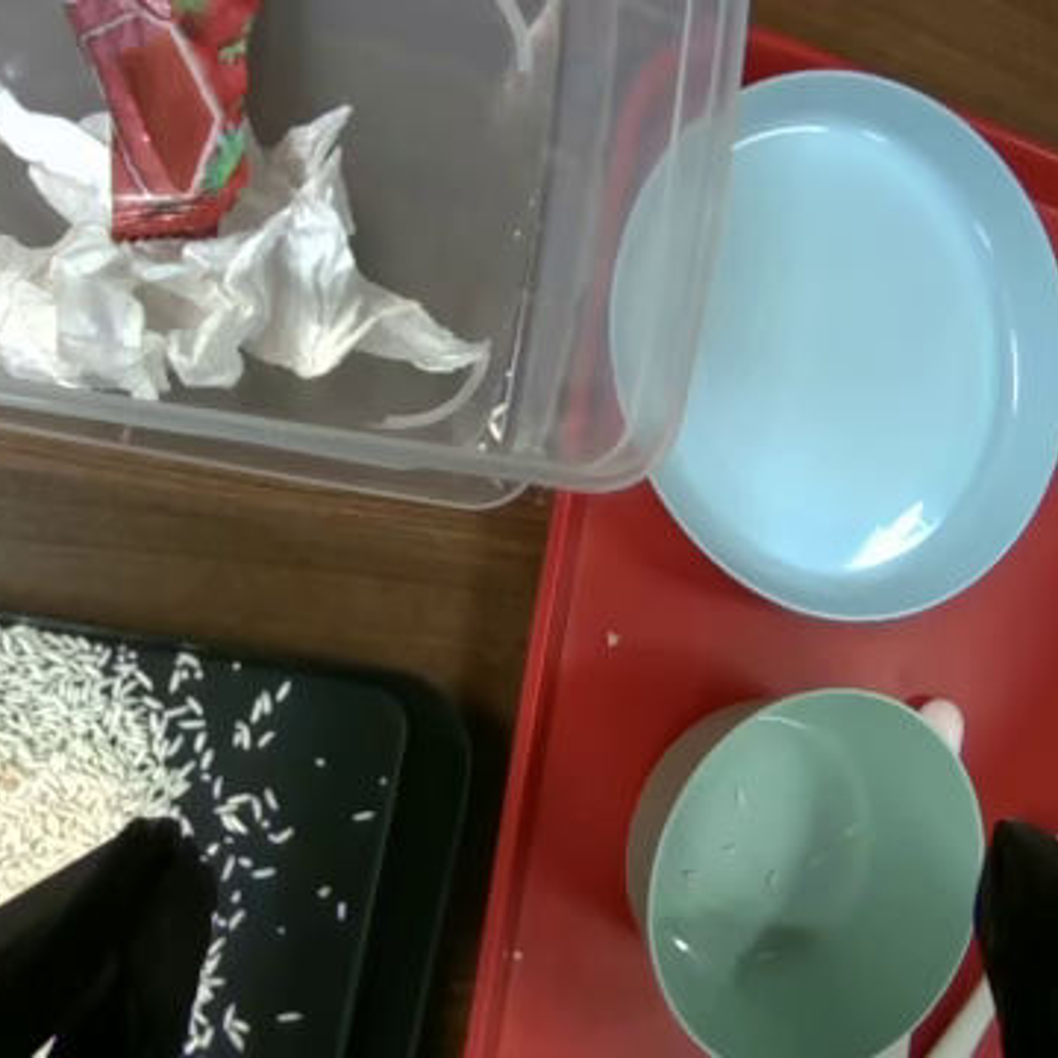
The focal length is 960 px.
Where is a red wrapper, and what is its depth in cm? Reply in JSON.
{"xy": [166, 48], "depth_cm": 22.5}
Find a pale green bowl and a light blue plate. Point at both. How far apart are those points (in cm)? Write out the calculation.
Pale green bowl: pixel (806, 853), depth ≈ 33.4 cm
Light blue plate: pixel (850, 480), depth ≈ 34.1 cm
Difference across the image ≈ 13.2 cm
Depth difference = 34.1 − 33.4 = 0.7 cm
Total distance = √(difference across the image² + depth difference²) = √(13.2² + 0.7²) = 13.2 cm
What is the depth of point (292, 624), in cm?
27.7
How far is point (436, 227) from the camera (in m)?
0.289
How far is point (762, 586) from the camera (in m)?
0.315
